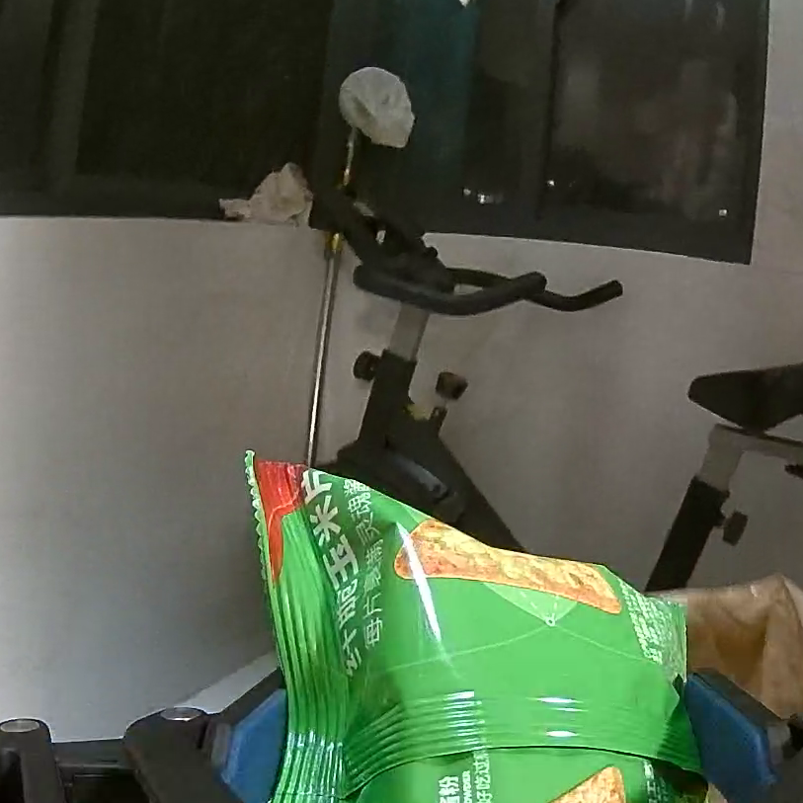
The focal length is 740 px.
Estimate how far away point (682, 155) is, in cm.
126.8
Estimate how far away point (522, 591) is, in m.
0.126
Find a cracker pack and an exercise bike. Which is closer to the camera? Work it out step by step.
Cracker pack: pixel (489, 720), depth ≈ 11.1 cm
Exercise bike: pixel (401, 452), depth ≈ 129.5 cm
Compare the depths: 11.1 < 129.5
Closer: cracker pack
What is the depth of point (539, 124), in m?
1.434
